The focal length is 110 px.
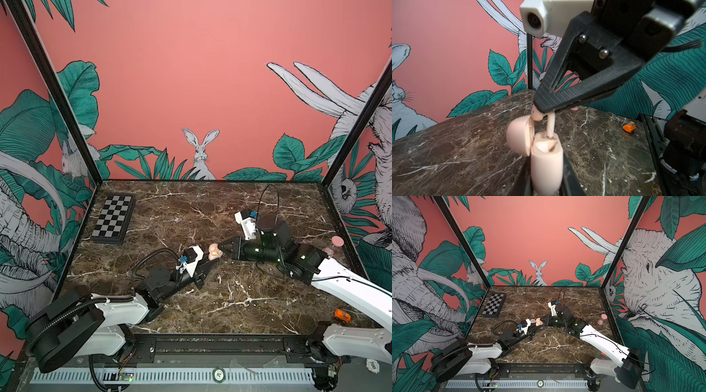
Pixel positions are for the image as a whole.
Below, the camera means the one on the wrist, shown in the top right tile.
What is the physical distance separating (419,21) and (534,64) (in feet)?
1.96

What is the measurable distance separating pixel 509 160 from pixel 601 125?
1.247 ft

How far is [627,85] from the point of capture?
566 mm

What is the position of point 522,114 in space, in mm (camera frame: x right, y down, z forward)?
(-115, 88, 532)

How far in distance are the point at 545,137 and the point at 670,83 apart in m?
0.68

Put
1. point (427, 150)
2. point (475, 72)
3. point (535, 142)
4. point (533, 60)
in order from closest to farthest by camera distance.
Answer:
point (535, 142) < point (427, 150) < point (475, 72) < point (533, 60)

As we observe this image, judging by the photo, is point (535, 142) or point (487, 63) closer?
point (535, 142)

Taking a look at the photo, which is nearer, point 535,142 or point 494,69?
point 535,142

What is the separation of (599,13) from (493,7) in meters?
0.68

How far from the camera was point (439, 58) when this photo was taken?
442mm

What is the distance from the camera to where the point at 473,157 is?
31.9 centimetres

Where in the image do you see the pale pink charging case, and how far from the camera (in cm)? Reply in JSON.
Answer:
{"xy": [546, 163], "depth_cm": 6.2}

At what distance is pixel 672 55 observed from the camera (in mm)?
455

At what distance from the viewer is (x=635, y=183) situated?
0.886 feet

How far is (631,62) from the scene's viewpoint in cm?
7.6

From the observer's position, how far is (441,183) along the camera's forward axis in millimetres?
254

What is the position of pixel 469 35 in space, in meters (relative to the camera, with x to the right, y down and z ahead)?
(-0.355, -0.259, 0.513)

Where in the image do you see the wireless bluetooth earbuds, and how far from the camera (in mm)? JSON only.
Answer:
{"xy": [551, 123], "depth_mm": 88}

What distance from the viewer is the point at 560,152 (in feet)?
0.22
